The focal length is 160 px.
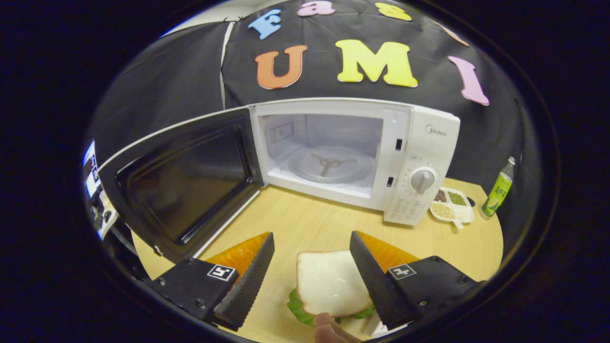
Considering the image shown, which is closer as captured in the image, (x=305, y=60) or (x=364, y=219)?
(x=364, y=219)

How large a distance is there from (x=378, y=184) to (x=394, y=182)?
0.03m

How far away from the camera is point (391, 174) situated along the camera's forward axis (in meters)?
0.24

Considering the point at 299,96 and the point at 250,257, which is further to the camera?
the point at 299,96

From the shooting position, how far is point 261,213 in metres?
0.32

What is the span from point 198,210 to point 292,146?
382mm

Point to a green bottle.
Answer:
(498, 188)

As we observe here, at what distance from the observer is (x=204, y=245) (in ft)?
0.70

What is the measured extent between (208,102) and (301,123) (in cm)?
65.9

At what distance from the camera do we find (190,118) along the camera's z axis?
2.271ft

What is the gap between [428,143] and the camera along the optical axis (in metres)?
0.16

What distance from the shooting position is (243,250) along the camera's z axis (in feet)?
0.32

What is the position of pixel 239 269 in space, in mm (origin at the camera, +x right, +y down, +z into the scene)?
(-43, 68, 72)

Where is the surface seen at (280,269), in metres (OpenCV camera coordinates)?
(-0.042, 0.172, 0.196)

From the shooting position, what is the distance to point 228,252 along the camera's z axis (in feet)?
0.30

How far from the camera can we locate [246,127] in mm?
314

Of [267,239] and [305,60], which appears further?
[305,60]

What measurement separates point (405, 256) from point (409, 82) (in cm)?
67.4

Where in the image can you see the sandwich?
[331, 286]
